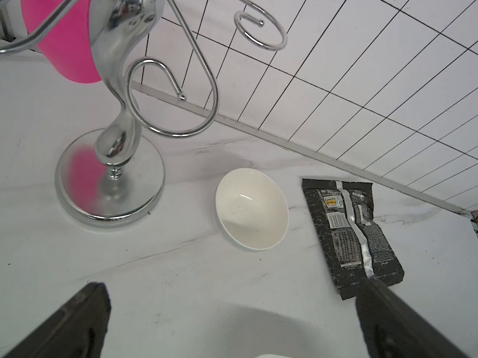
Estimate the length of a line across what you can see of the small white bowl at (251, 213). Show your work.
Physical span ≈ 11.4 cm
Opposite edges: (215, 209), (288, 209)
Span in the image = 288 - 215 = 73 px
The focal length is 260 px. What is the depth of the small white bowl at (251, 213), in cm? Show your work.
Distance from the camera = focal length * physical span / span in the image = 260 * 11.4 / 73 = 40.6 cm
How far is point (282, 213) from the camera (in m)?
0.407
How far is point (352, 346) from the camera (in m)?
0.397
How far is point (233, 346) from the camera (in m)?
0.341
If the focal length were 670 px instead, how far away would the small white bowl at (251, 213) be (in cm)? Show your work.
Distance from the camera = focal length * physical span / span in the image = 670 * 11.4 / 73 = 104.6 cm
